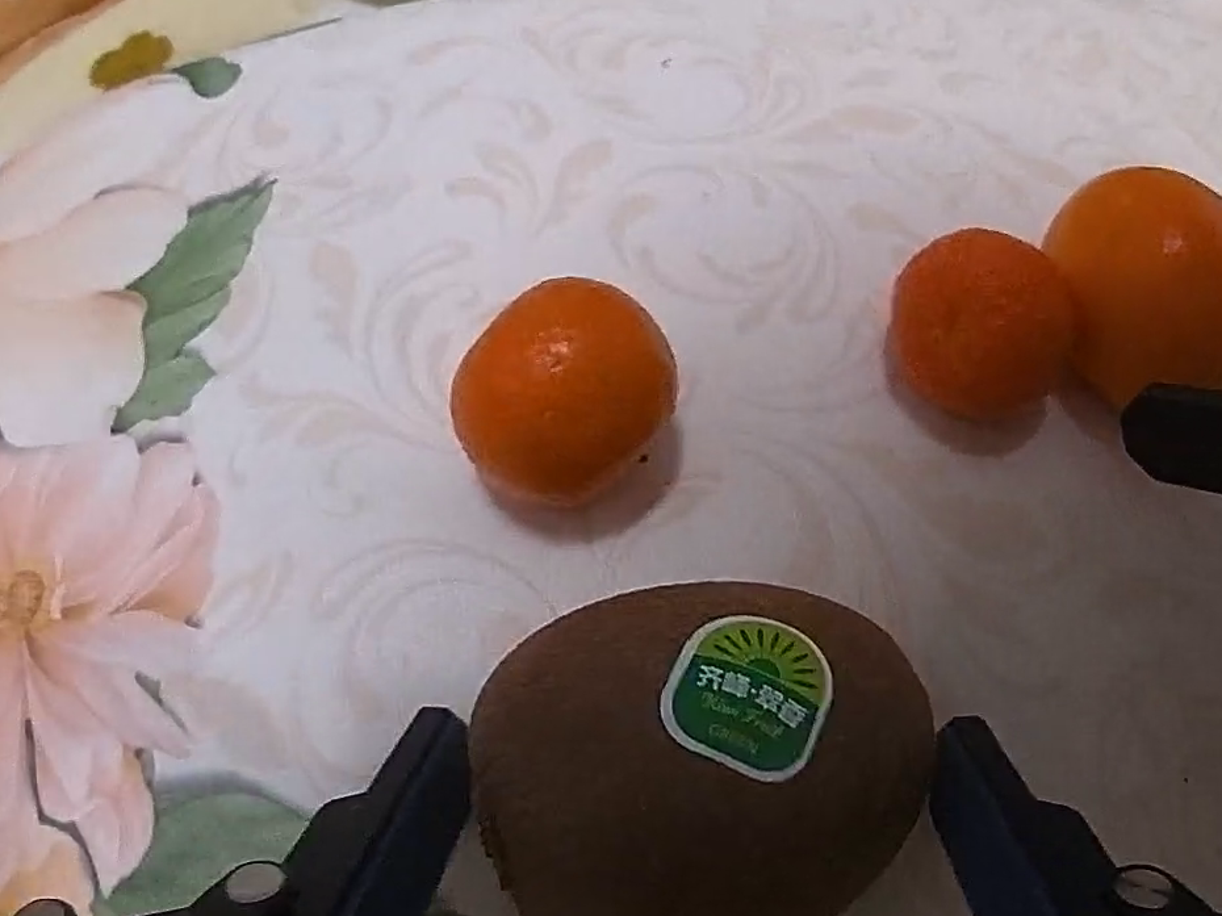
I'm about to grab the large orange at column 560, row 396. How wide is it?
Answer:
approx. 1.4 inches
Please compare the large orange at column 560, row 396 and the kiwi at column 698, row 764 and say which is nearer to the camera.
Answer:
the kiwi
